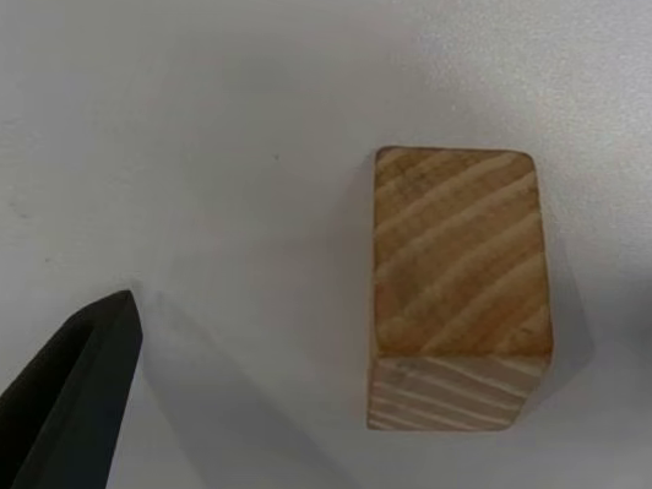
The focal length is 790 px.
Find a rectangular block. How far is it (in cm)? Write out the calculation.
Position in the image: (462, 316)
Endpoints: (372, 287), (549, 293)
Apparent size = sqrt((549 - 372)^2 + (293 - 287)^2) = 177 px
Real size ≈ 2.5 cm
Depth = focal length * real size / apparent size = 790 * 2.5 / 177 = 11.2 cm
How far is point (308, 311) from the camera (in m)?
0.13
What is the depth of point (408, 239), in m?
0.11
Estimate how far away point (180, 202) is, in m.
0.12
